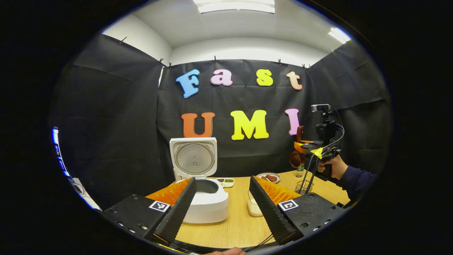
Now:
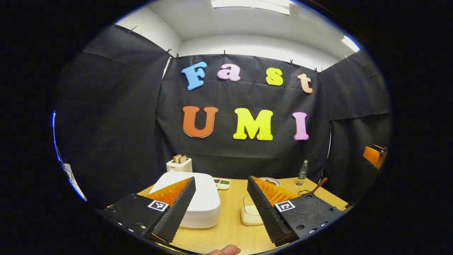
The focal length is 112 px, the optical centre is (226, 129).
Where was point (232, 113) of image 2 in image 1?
[228, 116]
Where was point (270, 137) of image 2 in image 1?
[266, 135]
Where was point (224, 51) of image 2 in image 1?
[215, 57]
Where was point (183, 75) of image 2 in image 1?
[178, 84]
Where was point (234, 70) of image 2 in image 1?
[226, 75]
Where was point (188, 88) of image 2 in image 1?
[184, 96]
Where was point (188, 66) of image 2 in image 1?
[182, 74]
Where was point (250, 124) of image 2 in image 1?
[246, 125]
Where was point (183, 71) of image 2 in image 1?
[177, 79]
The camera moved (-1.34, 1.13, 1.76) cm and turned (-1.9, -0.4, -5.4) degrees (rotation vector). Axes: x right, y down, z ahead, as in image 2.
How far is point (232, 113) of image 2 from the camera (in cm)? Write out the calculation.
Same point in image 1: (228, 116)
Lens distortion: small
Corrected for the turn = (228, 116) rotated by (1.9, 0.4, 5.4) degrees = (230, 113)
Shift in x = 230 - 232 = -2 px, too small to triangulate
Depth ≈ 96.9 cm
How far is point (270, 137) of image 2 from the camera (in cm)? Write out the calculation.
Same point in image 1: (266, 135)
Lens distortion: small
Corrected for the turn = (266, 135) rotated by (1.9, 0.4, 5.4) degrees = (266, 135)
Shift in x = 266 - 270 = -4 px, too small to triangulate
Depth ≈ 95.0 cm
